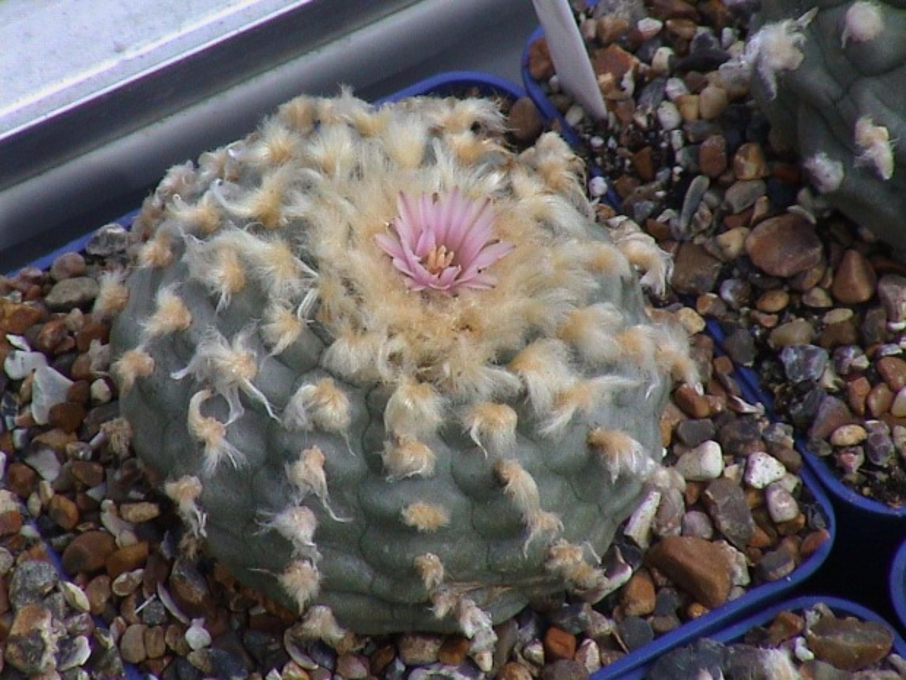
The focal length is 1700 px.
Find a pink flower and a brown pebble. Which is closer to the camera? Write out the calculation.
Pink flower: pixel (443, 242), depth ≈ 24.9 cm
Brown pebble: pixel (849, 642), depth ≈ 28.4 cm
Compare the depths: 24.9 < 28.4
Answer: pink flower
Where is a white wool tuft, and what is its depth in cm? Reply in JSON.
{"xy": [874, 146], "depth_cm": 28.0}
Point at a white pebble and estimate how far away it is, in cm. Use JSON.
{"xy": [643, 519], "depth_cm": 29.6}
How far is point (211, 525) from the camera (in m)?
0.265
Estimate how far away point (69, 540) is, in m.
0.298
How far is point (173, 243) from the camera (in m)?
0.271
